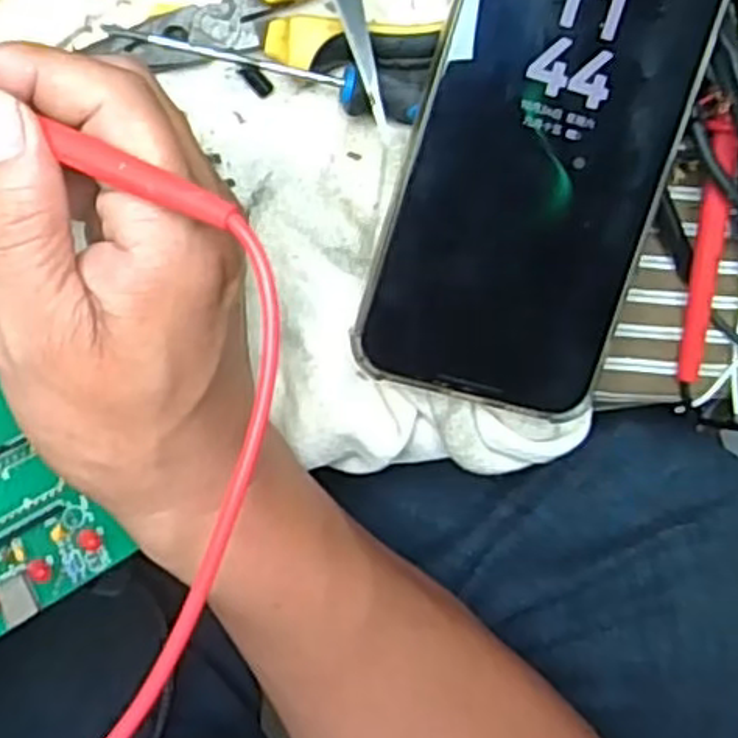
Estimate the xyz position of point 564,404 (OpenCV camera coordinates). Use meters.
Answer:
(0.061, 0.009, 0.298)

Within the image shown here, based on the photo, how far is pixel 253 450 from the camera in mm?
212

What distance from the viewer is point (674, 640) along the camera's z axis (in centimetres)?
36.6

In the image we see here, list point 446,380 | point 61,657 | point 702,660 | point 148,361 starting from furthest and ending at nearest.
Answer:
point 61,657, point 702,660, point 446,380, point 148,361

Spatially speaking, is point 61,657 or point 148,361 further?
point 61,657

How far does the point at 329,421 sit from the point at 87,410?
96mm

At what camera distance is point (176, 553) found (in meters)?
0.274

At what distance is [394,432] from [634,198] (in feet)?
0.357

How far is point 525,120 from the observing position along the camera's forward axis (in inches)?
10.55

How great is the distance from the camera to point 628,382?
13.47 inches

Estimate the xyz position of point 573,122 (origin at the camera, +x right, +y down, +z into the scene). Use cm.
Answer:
(6.2, -7.5, 26.9)

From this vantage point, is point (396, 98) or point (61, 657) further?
point (61, 657)

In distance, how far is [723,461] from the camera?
1.242ft

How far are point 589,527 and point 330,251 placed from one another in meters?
0.160

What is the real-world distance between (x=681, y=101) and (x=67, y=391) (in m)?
0.195

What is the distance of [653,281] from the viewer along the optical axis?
0.333 meters

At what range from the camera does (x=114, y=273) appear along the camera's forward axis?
227 mm

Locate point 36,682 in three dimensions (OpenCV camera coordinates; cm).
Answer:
(-15.7, 14.3, 45.9)

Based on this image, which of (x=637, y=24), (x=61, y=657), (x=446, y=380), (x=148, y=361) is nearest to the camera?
(x=148, y=361)

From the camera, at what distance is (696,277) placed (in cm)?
31.7

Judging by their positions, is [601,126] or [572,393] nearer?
[601,126]

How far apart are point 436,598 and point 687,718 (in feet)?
0.383

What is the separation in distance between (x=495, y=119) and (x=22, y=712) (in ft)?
1.178
